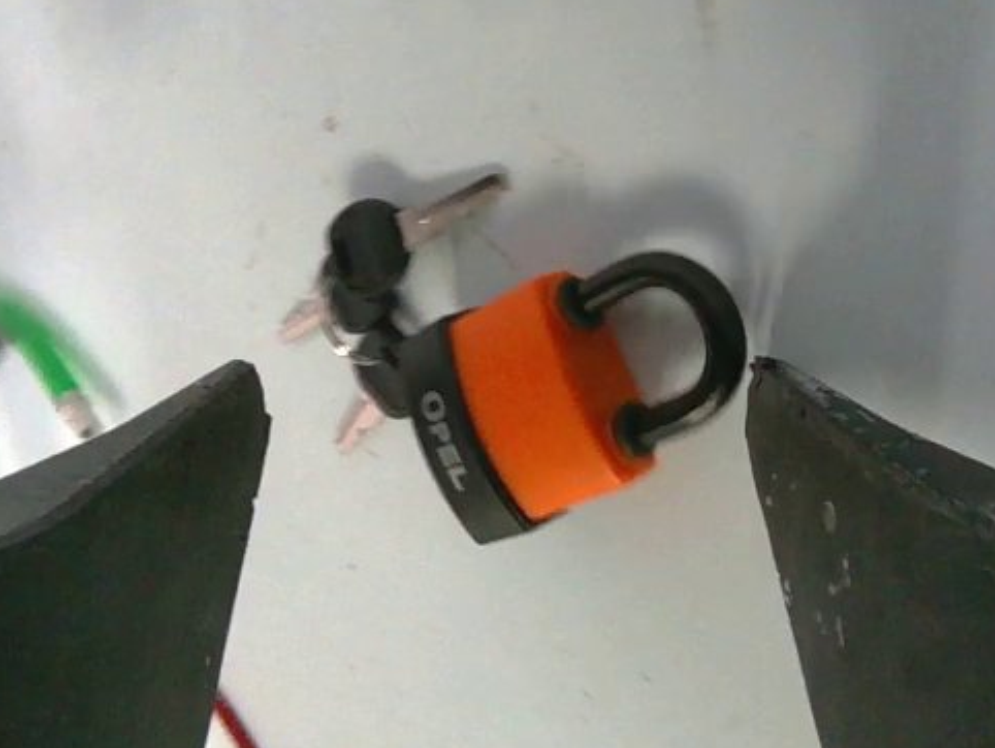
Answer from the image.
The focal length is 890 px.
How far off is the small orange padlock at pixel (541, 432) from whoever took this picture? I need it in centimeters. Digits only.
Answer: 16.1
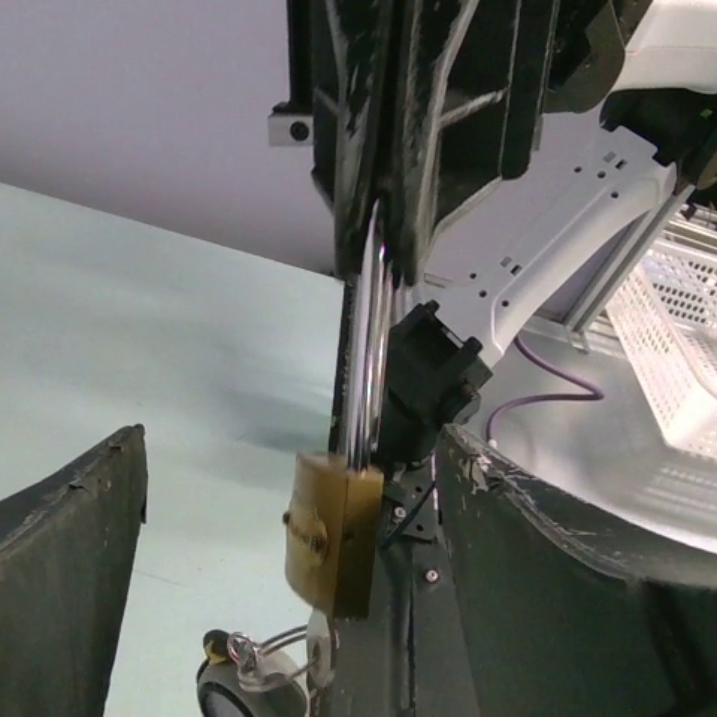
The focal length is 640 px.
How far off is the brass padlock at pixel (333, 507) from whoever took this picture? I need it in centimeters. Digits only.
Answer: 11.6
